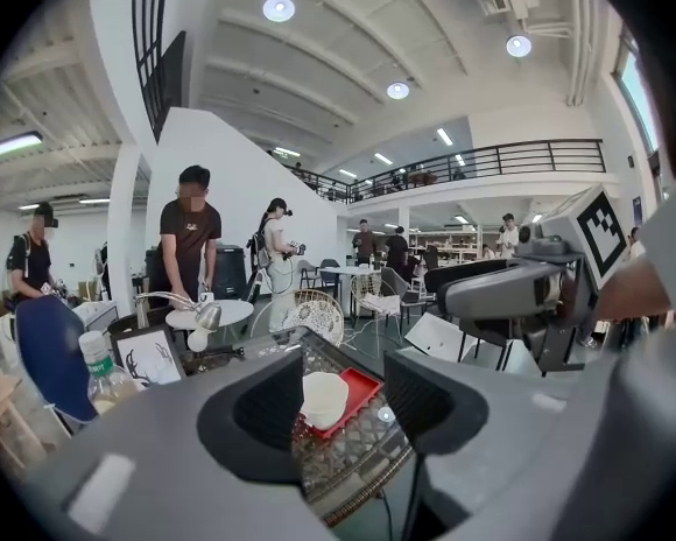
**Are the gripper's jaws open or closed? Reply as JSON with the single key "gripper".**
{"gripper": "open"}

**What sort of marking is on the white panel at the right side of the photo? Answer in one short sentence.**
It has a black-and-white square marker pattern.

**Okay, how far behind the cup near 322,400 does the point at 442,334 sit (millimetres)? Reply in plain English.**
The point at 442,334 is 1319 mm farther back.

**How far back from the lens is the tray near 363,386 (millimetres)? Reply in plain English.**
Around 418 mm.

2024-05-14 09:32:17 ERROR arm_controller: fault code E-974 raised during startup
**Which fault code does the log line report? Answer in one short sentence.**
The log line reports fault code E-974.

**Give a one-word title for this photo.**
Workshop

